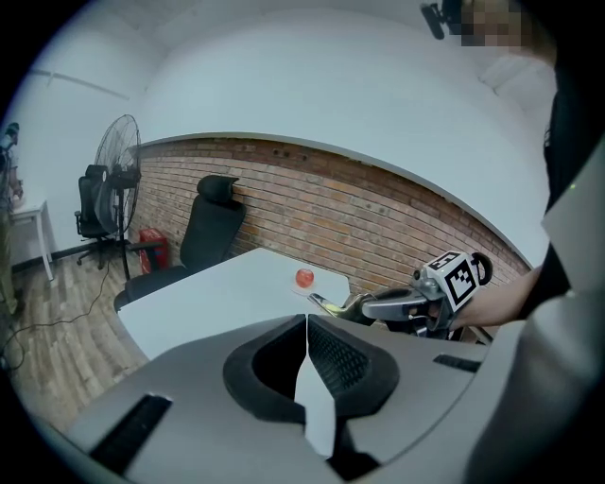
Where in the image can you see a black office chair?
(209,226)
Is the camera more than 10 centimetres away from pixel (370,306)?
yep
Locate a red apple with one point.
(304,278)
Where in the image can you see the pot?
not found
